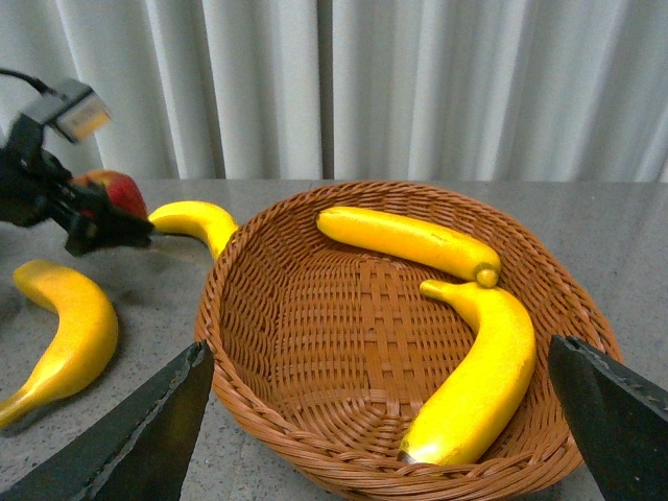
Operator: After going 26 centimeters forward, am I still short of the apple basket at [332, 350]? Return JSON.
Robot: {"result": false}
